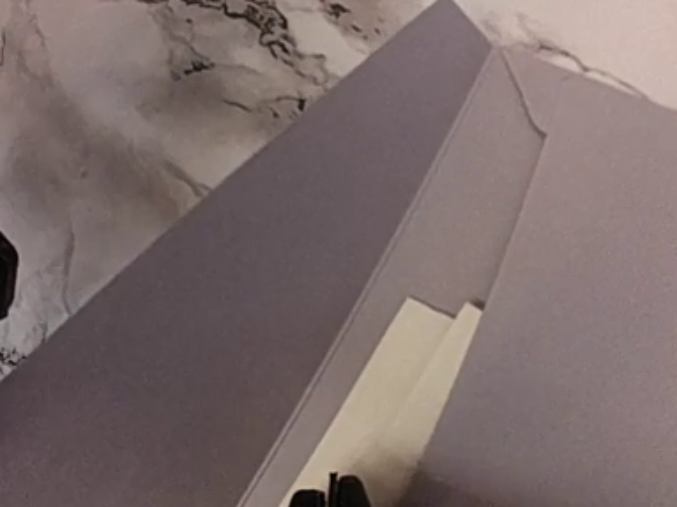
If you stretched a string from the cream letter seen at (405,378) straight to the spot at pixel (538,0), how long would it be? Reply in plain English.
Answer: Taking depth into account, the cream letter seen at (405,378) and the spot at pixel (538,0) are 8.0 cm apart.
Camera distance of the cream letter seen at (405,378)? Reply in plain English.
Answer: The cream letter seen at (405,378) sits 10.6 cm from the camera.
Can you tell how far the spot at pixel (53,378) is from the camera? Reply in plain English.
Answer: In this image, the depth of the spot at pixel (53,378) is roughly 13.6 cm.
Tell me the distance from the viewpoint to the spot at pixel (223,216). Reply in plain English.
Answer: The range from the camera to the spot at pixel (223,216) is 12.7 cm.
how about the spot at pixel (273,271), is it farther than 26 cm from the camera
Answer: No
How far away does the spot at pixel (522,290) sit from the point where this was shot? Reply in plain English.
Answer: The z-distance from the camera to the spot at pixel (522,290) is 10.3 cm.
